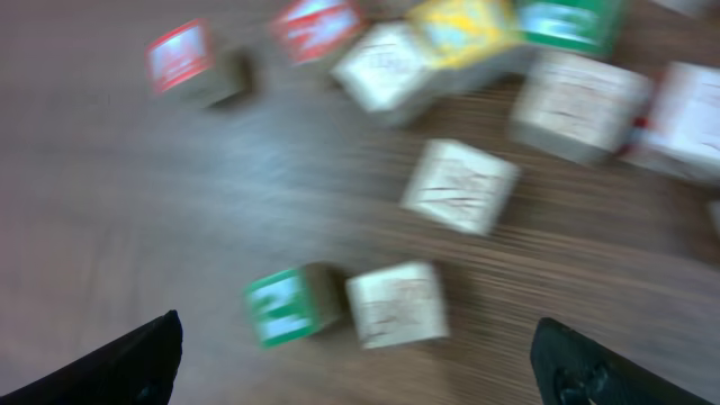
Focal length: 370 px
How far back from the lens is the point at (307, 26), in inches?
6.7in, roughly.
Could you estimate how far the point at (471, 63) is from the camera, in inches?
Maybe 5.9in.
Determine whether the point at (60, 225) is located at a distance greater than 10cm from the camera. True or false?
true
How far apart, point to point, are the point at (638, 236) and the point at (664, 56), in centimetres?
That's roughly 7.7cm.
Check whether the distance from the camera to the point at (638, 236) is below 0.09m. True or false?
false
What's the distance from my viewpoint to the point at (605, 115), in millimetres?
Looks like 131mm.
